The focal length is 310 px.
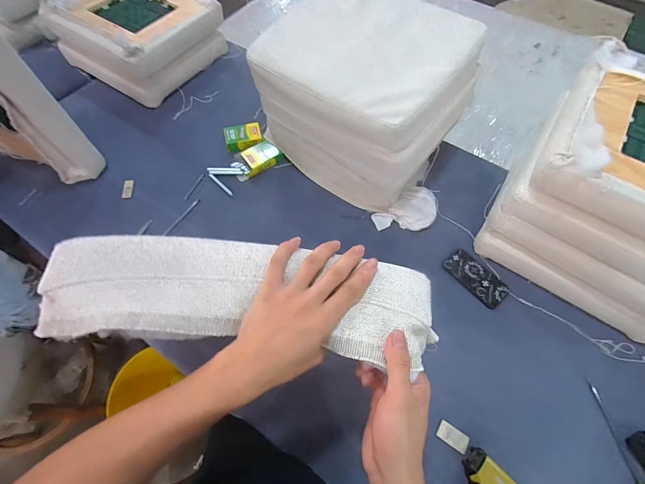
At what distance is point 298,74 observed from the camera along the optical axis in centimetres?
71.2

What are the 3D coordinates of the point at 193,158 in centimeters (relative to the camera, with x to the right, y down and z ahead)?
(-44.8, -28.8, 106.8)

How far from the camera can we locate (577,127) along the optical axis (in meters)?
0.616

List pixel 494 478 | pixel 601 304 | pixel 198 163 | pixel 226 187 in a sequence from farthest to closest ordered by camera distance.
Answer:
pixel 198 163 > pixel 226 187 > pixel 601 304 > pixel 494 478

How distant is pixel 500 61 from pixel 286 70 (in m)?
1.472

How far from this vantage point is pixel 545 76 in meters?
1.549

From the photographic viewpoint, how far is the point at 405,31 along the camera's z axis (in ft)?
2.513

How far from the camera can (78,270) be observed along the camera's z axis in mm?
346

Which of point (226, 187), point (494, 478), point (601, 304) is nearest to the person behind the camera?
point (494, 478)

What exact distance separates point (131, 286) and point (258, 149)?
0.748m

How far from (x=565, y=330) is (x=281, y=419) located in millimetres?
693

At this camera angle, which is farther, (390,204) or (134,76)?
(134,76)

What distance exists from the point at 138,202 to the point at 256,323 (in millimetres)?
820

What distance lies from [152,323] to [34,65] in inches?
66.44

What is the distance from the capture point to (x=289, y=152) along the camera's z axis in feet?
3.287

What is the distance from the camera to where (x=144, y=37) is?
1.026 m

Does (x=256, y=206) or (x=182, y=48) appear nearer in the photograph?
(x=256, y=206)

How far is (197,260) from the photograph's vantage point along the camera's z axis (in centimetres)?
35.0

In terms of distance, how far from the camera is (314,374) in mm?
699

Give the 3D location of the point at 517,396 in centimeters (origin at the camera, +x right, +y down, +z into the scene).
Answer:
(43.4, 34.4, 68.3)

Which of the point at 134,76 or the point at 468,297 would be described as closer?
the point at 468,297

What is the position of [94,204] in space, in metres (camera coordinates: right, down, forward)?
(-0.667, -0.111, 0.901)

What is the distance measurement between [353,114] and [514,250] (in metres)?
0.526
